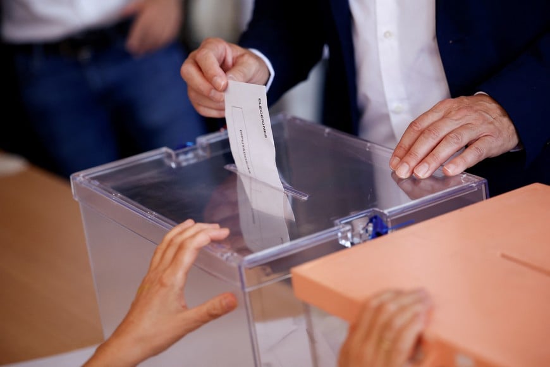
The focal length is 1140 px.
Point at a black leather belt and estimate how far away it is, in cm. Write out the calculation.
Location: (80, 42)
Opposite edges: (16, 50), (128, 30)
Size in the image = √((128 − 16)² + (50 − 30)²) = 114 px
Physical size ≈ 23.3 cm
Depth = focal length × physical size ÷ size in the image = 1140 × 23.3 ÷ 114 = 233.0 cm
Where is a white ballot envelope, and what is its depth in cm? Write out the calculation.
Location: (256, 167)
Opposite edges: (240, 82), (269, 244)
Size in the image = √((269 − 240)² + (244 − 82)²) = 165 px
Physical size ≈ 19.8 cm
Depth = focal length × physical size ÷ size in the image = 1140 × 19.8 ÷ 165 = 136.8 cm
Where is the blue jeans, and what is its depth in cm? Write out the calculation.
Location: (105, 103)
Opposite edges: (22, 101), (204, 120)
Size in the image = √((204 − 22)² + (120 − 101)²) = 183 px
Physical size ≈ 37.5 cm
Depth = focal length × physical size ÷ size in the image = 1140 × 37.5 ÷ 183 = 233.6 cm
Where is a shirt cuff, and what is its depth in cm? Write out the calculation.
Location: (268, 67)
Opposite edges: (255, 49), (272, 82)
Size in the image = √((272 − 255)² + (82 − 49)²) = 37 px
Physical size ≈ 5.5 cm
Depth = focal length × physical size ÷ size in the image = 1140 × 5.5 ÷ 37 = 169.5 cm
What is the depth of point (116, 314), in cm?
145.9
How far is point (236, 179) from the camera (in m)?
1.444
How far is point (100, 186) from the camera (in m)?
1.456
